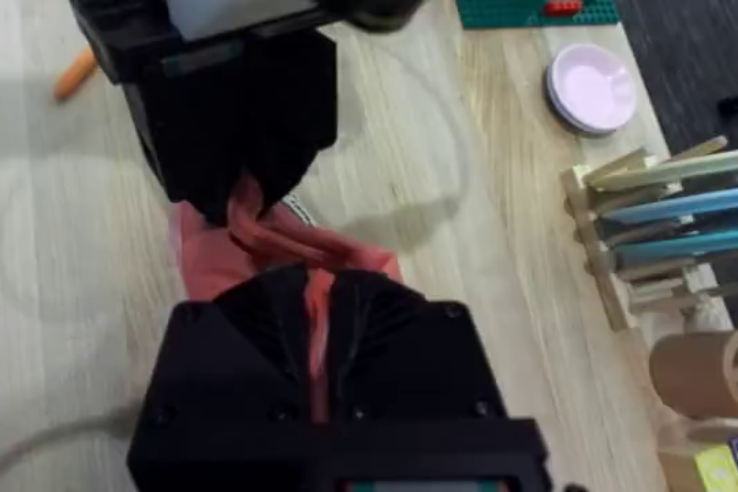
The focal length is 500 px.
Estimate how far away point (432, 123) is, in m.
0.387
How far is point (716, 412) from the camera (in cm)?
33.5
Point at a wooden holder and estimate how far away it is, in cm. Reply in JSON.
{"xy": [658, 224], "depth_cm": 33.1}
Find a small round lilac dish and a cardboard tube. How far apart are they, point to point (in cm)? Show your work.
Small round lilac dish: pixel (596, 84), depth: about 42.1 cm
Cardboard tube: pixel (700, 376), depth: about 33.6 cm
Offset in the image plane: about 22.4 cm
Depth offset = 42.1 - 33.6 = 8.5 cm
Straight-line distance = sqrt(offset in the image plane^2 + depth offset^2) = sqrt(22.4^2 + 8.5^2) = 24.0 cm
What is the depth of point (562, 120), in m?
0.415
